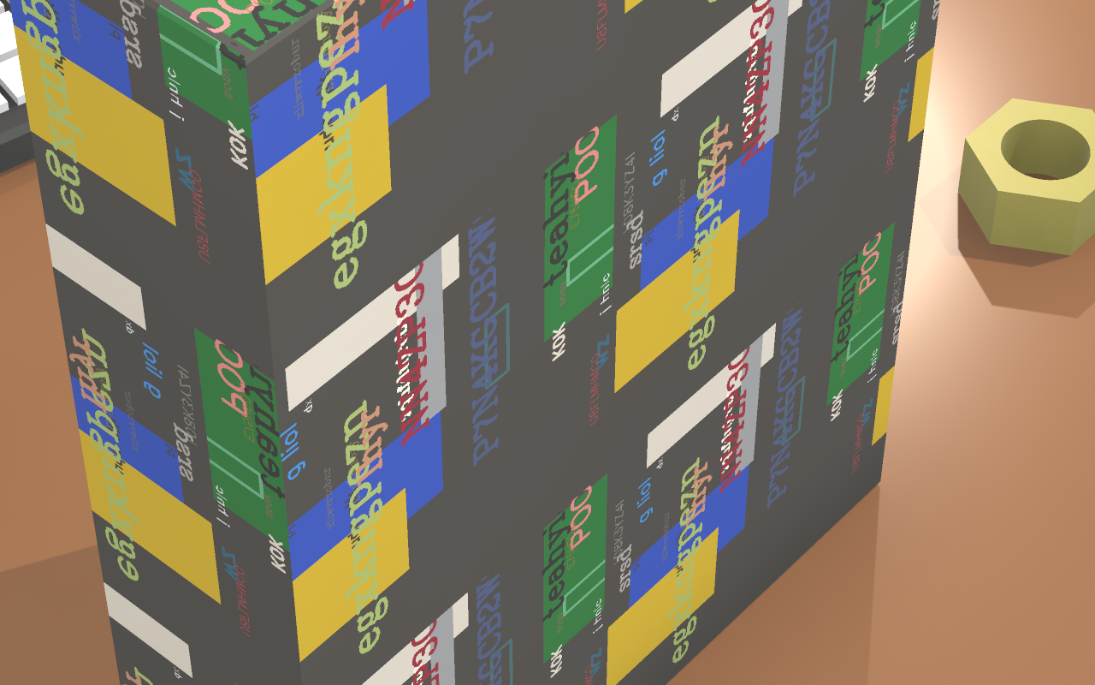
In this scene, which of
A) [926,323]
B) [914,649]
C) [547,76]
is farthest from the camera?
[926,323]

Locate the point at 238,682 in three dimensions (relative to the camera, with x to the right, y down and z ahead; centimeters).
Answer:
(-6.2, 6.8, 61.1)

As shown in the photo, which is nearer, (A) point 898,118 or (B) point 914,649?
(A) point 898,118

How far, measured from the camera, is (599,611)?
2.241ft

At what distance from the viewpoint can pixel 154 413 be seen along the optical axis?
0.57 metres

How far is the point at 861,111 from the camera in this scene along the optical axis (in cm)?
66.1

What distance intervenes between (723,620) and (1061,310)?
0.15 m

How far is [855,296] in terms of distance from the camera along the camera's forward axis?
70.8 cm

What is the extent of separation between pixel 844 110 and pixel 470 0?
0.16 meters

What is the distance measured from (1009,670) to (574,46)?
9.96 inches

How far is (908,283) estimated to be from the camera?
2.723 feet

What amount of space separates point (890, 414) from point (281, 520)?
27.7 cm

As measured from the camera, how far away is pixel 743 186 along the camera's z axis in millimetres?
634

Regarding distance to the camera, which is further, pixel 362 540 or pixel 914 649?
pixel 914 649

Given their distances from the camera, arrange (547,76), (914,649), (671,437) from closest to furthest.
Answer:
(547,76), (671,437), (914,649)

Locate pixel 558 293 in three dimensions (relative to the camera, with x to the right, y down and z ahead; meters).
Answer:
(0.002, -0.010, 0.594)

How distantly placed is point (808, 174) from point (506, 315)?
0.10 m

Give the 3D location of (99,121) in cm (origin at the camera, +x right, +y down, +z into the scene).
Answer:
(-7.6, -3.8, 51.9)

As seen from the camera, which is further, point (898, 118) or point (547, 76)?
point (898, 118)

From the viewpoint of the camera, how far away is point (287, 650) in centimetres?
58.6

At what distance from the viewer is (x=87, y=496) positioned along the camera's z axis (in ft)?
2.55

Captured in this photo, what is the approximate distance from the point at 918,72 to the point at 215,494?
199mm

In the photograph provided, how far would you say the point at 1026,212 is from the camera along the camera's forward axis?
0.83 meters
